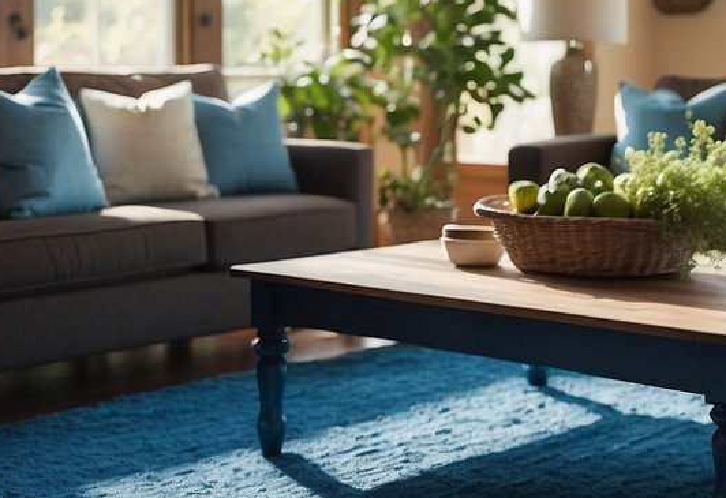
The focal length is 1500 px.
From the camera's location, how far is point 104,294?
4.34m

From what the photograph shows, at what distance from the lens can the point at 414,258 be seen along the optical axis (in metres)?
3.70

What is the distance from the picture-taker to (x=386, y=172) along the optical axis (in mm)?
6119

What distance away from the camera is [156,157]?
16.2ft

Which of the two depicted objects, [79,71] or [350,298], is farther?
[79,71]

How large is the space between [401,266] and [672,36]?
11.8ft

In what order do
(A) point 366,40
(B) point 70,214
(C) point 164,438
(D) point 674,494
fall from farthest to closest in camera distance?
(A) point 366,40, (B) point 70,214, (C) point 164,438, (D) point 674,494

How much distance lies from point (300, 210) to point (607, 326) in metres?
2.28

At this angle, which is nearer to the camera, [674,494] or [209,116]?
[674,494]

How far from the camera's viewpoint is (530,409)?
3918 millimetres

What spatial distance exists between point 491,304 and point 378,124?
12.8ft

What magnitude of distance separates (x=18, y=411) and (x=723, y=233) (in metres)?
1.99

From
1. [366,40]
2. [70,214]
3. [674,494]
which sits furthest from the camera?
[366,40]

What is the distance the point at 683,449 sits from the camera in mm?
3482

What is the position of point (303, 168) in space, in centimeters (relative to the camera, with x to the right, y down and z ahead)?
(-21, -28, 535)

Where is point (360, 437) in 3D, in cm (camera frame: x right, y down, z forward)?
(0, 46, 368)

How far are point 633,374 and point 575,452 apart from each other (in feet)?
2.42

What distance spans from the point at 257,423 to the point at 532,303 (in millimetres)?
1028

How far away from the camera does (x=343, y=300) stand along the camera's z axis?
10.9ft

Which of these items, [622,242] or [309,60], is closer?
[622,242]

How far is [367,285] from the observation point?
3230 mm

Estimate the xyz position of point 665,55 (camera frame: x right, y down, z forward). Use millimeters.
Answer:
(1381, -888, 6769)

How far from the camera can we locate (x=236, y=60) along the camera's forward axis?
632 cm
